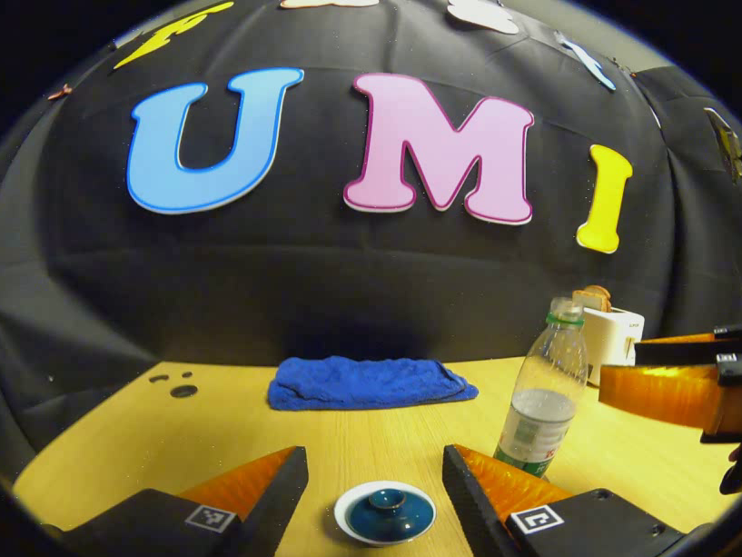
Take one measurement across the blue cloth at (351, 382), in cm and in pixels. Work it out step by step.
True span ≈ 32.5 cm
Endpoints: (270, 384), (465, 381)
Span in the image = √((465 − 270)² + (384 − 381)²) = 195 px
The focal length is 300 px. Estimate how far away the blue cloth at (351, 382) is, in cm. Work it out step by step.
Depth = focal length × true span / span in the image = 300 × 32.5 / 195 = 50.0 cm
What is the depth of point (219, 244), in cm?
42.7
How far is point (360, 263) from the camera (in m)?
0.489
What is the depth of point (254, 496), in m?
0.088
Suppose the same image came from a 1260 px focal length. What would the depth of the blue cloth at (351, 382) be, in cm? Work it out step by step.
Depth = focal length × true span / span in the image = 1260 × 32.5 / 195 = 210.0 cm
